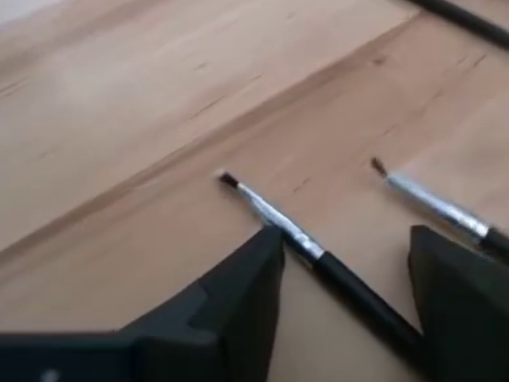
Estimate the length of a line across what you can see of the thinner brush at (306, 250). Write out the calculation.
Physical size ≈ 6.5 cm
Edge pixels: (222, 172), (422, 356)
Size in the image = √((422 - 222)² + (356 - 172)²) = 272 px
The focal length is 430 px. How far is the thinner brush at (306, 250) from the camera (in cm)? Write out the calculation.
Depth = focal length · physical size / size in the image = 430 · 6.5 / 272 = 10.3 cm
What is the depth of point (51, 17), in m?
0.143
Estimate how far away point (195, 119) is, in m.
0.124
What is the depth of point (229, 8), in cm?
14.8
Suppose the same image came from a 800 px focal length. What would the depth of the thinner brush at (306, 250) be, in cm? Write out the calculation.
Depth = focal length · physical size / size in the image = 800 · 6.5 / 272 = 19.1 cm
